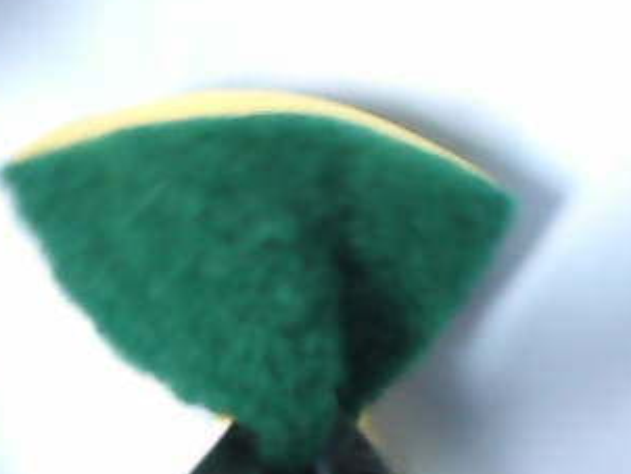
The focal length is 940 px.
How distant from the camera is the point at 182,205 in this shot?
0.162 m

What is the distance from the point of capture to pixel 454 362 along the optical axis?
0.230 meters

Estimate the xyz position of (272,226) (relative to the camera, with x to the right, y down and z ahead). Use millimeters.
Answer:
(-7, -2, 153)

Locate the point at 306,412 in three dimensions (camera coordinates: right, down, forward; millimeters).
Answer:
(-1, 24, 127)

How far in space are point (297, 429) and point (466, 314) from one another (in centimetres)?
11.7

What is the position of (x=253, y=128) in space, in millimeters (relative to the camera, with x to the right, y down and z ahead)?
(-11, -20, 175)

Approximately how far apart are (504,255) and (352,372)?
0.303 feet

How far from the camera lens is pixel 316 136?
17.4 cm

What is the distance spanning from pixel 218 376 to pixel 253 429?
0.021 meters

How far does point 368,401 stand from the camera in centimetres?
15.0

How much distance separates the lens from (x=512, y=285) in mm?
227

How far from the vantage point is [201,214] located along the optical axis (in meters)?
0.159

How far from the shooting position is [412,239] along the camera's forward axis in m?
0.175

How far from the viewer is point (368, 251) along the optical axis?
6.55 inches

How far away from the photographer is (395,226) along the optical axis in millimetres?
173
